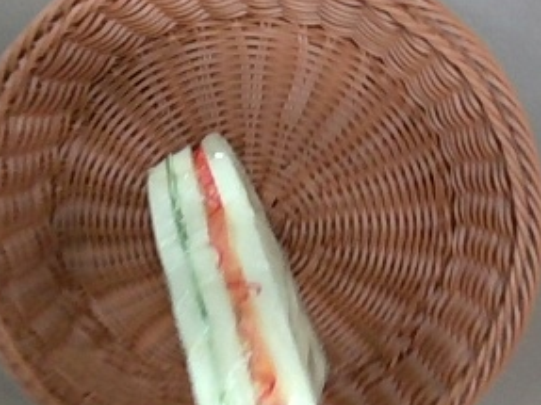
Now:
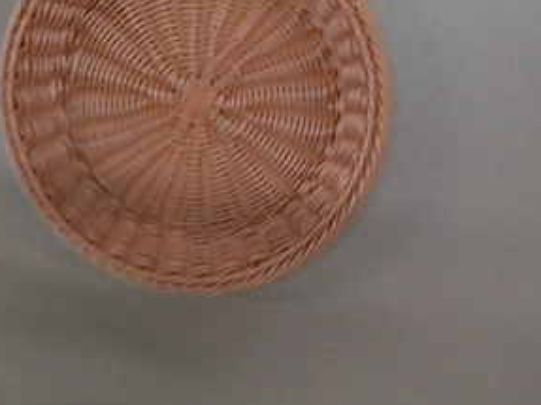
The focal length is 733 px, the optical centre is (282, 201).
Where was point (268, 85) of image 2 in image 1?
[355, 208]
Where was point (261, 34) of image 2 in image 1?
[351, 137]
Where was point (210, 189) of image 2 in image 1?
hidden
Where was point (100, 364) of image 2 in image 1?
out of view
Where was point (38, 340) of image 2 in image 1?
out of view
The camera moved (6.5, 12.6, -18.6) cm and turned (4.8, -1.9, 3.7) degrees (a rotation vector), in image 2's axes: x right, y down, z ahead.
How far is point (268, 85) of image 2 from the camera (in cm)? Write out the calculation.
In image 1: (355, 208)
Lens distortion: small
Without the rotation = (355, 208) rotated by (-4.8, 1.9, -3.7) degrees = (382, 264)
Parallax in y = 264 - 85 = 179 px
Pixels from centre = 264 - 201 = 63 px
Depth = (focal length * move down - pixels from centre * move ahead) / parallax = (733 * 12.6 - 63 * (-18.6)) / 179 = (9235.8 - (-1171.8)) / 179 = 10407.6 / 179 = 58.1 cm
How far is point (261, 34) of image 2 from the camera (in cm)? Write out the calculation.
In image 1: (351, 137)
Lens distortion: small
Without the rotation = (351, 137) rotated by (-4.8, 1.9, -3.7) degrees = (373, 193)
Parallax in y = 193 - 34 = 159 px
Pixels from centre = 193 - 201 = -8 px
Depth = (focal length * move down - pixels from centre * move ahead) / parallax = (733 * 12.6 - (-8) * (-18.6)) / 159 = (9235.8 - 148.8) / 159 = 9087 / 159 = 57.2 cm
